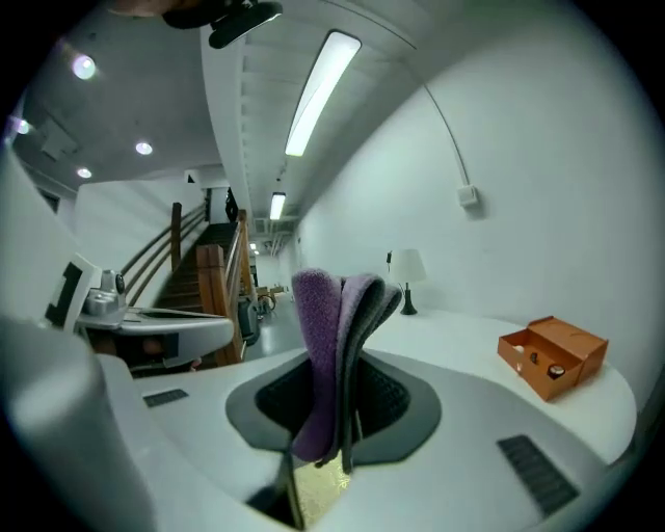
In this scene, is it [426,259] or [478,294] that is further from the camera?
[426,259]

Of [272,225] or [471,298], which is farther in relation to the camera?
[272,225]

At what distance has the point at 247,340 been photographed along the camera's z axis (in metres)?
2.102

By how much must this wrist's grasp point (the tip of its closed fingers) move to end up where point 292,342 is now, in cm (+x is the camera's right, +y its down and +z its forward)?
(-60.7, 101.8, 207.1)

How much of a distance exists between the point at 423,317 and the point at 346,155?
1.638 m

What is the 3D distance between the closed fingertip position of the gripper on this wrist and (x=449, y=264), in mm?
850

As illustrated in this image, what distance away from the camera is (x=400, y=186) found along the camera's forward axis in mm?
917

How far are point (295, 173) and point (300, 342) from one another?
2604mm

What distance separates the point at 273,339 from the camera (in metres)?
2.319

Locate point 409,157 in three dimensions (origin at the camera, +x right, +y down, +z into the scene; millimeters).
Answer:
(469, -698, 797)

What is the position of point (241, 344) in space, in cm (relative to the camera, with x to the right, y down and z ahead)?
(-123.0, 99.0, 181.2)

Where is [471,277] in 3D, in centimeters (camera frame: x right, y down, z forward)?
(64.4, 3.6, 60.3)

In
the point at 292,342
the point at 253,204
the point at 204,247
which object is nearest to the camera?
the point at 204,247

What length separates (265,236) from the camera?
4.439 metres

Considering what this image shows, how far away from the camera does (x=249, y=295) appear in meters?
2.566

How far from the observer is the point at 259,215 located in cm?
349.8

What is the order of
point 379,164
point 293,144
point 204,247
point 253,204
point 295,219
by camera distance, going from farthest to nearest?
point 295,219 → point 253,204 → point 293,144 → point 379,164 → point 204,247

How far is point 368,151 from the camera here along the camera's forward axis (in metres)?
1.124

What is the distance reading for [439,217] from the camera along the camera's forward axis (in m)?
0.721

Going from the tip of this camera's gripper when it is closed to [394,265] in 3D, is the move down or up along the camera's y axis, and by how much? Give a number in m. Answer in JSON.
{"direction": "up", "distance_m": 0.077}

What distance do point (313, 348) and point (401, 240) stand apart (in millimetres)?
1042

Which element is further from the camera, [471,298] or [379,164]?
[379,164]

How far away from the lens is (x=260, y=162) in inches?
72.15

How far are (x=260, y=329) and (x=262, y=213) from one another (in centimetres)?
265.5

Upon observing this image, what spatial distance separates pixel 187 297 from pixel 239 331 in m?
0.940

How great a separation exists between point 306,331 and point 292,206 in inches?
152.81

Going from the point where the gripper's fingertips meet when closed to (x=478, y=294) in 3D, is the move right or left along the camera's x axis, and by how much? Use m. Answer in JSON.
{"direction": "right", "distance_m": 0.675}
